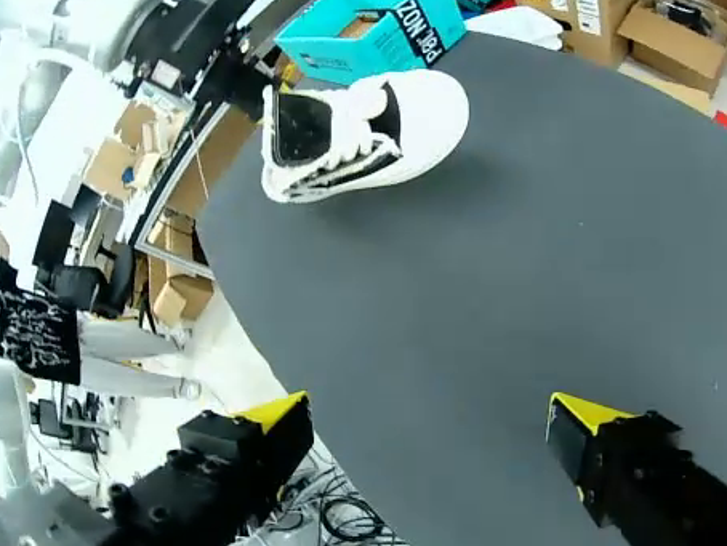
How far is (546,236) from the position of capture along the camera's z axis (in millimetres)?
337

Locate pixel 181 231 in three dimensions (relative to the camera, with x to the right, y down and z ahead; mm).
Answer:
(-1200, -260, 1961)

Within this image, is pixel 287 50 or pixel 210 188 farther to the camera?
pixel 210 188

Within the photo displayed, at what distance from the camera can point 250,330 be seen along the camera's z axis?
0.543 m

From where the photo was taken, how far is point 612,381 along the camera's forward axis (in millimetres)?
255

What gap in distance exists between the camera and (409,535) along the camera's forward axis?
310 millimetres

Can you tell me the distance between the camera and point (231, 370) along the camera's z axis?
1668mm

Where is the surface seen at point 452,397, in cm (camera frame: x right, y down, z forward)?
(9.3, 13.7, 34.1)

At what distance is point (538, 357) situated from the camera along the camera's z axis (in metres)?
0.304

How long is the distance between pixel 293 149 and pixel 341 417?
1.047 feet

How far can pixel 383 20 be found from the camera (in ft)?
1.352

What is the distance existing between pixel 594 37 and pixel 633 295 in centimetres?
140.9

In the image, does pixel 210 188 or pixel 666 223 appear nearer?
pixel 666 223

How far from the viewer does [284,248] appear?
555 millimetres

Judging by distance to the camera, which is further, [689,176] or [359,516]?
[359,516]

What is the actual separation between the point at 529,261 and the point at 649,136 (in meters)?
0.250

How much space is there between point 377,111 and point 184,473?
27.4 cm

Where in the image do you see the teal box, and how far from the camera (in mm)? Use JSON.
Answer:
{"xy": [373, 29], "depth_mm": 415}
